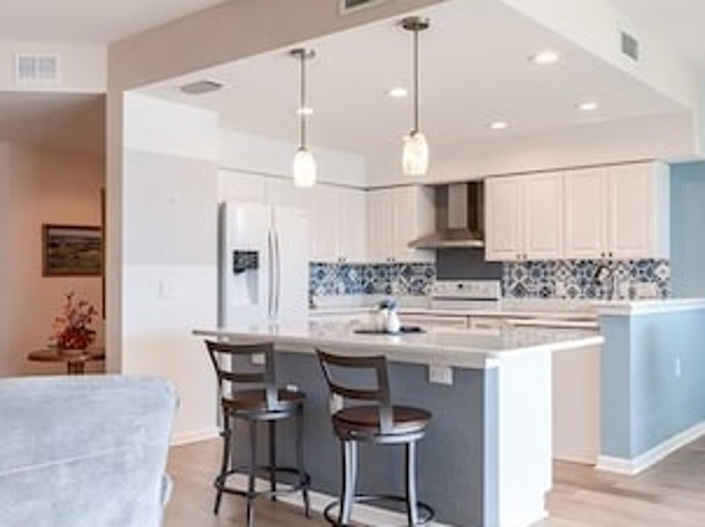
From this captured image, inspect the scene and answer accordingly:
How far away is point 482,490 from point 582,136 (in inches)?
153

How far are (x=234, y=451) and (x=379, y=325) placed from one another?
113 cm

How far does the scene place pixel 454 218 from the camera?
7.13 meters

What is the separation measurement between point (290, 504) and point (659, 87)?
3.66 metres

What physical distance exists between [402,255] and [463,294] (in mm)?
719

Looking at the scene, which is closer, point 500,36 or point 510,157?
point 500,36

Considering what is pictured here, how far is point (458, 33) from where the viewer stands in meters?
3.76

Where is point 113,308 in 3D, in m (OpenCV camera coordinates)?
(-1.62, 0.31, 4.96)

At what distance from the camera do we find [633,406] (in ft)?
15.0

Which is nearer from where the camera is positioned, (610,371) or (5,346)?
(610,371)

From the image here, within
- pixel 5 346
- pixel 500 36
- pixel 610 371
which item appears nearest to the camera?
pixel 500 36

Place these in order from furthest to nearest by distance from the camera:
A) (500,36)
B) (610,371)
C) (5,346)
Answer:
1. (5,346)
2. (610,371)
3. (500,36)

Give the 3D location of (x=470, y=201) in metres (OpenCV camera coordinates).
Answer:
(1.12, -0.58, 6.98)

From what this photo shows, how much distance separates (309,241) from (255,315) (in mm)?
1044

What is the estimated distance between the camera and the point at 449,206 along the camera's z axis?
7218mm

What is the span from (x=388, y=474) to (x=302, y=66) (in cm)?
237

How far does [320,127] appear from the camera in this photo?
610cm

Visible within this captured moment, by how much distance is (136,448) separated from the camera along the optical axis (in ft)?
6.61

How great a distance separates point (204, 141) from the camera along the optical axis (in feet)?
18.0

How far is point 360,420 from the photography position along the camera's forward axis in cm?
309

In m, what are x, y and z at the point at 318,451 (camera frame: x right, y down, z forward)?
(-0.18, 1.00, 3.86)

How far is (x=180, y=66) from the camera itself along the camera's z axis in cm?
456

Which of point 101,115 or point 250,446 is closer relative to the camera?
point 250,446
